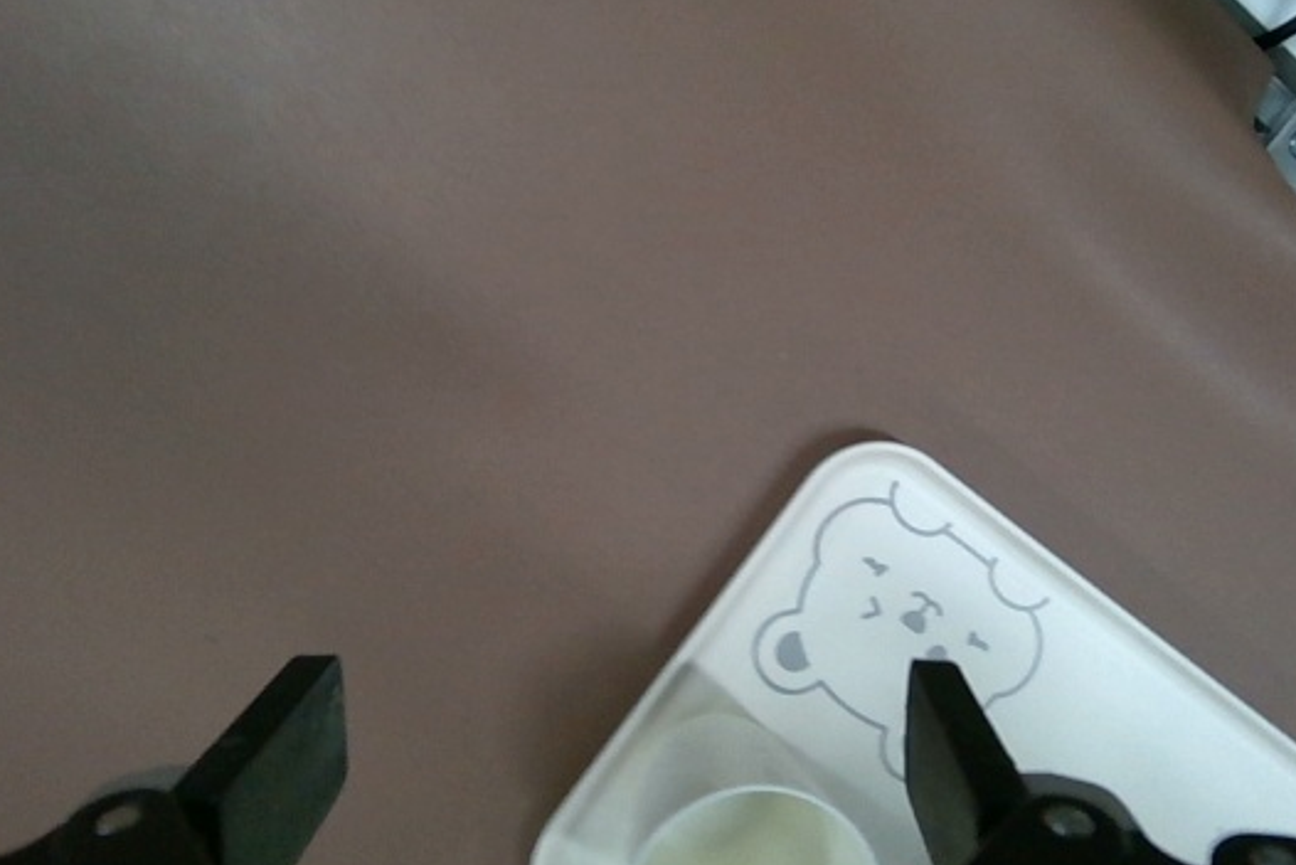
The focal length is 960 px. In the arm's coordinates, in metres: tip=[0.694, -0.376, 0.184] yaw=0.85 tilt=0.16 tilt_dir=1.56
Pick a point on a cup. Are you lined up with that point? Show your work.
Cup: pixel (745, 846)
Spot straight below the gripper: (596, 529)
Error right in the picture: about 0.053 m
Error up in the picture: about -0.119 m
Picture right, in the arm's axes = (cos(yaw), sin(yaw)) = (cos(0.85), sin(0.85)) = (0.660, 0.751)
Picture up, in the arm's axes = (-sin(yaw), cos(yaw)) = (-0.751, 0.660)
Move = error right * picture right + error up * picture up = 0.053 * (0.660, 0.751) + (-0.119) * (-0.751, 0.660) = (0.124, -0.039) m
New position = tip + move = (0.694, -0.376) + (0.124, -0.039) = (0.818, -0.415) m
Length of the move = sqrt(0.124^2 + (-0.039)^2) = 0.130 m
Lined up (within 0.02 m)? 0.130 >= 0.02, so no
